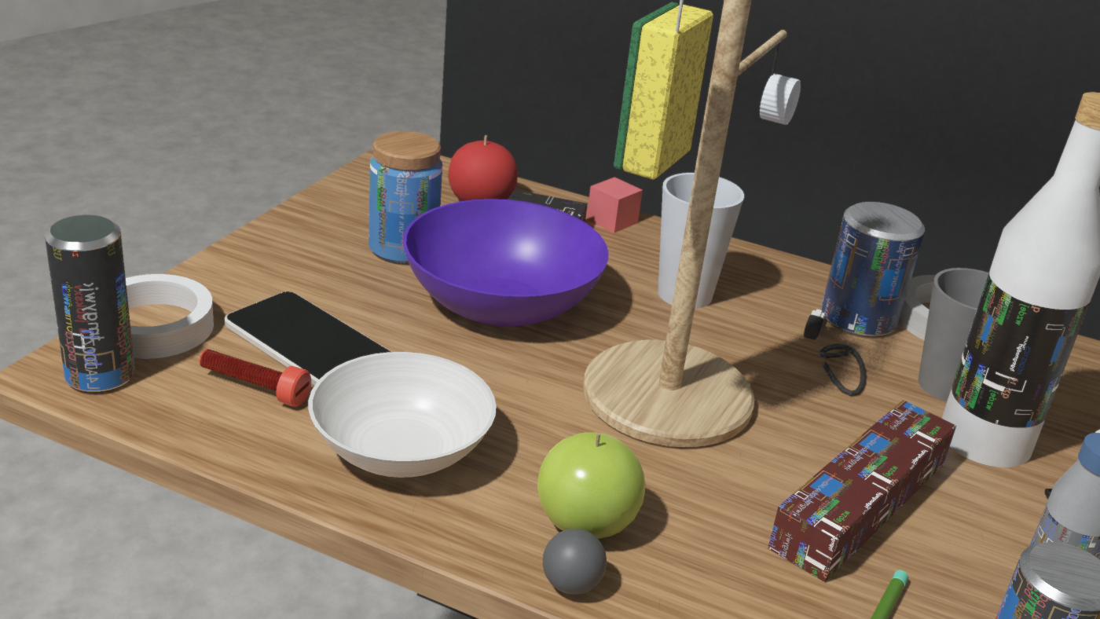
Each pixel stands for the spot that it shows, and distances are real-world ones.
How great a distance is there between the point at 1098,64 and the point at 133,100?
315.7cm

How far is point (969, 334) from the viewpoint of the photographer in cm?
94.8

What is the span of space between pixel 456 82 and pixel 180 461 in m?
0.781

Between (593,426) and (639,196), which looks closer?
(593,426)

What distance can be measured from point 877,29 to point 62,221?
0.847m

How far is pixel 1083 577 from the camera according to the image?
648 millimetres

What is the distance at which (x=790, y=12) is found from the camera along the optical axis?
129.9 cm

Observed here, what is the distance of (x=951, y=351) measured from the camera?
1.004 metres

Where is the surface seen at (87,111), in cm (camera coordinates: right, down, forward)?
(-141.1, -60.3, 359.3)

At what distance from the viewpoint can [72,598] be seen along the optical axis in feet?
6.269

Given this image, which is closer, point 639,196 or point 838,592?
point 838,592

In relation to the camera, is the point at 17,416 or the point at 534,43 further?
the point at 534,43

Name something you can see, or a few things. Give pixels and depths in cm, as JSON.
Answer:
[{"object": "bowl", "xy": [401, 412], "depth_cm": 93.4}]

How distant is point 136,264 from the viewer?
111.80 inches

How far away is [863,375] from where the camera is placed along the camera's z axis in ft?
3.440

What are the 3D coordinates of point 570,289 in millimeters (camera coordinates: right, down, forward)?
(18, -17, 1017)

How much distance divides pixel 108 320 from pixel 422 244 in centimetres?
30.9

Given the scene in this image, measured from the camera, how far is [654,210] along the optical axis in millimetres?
1477
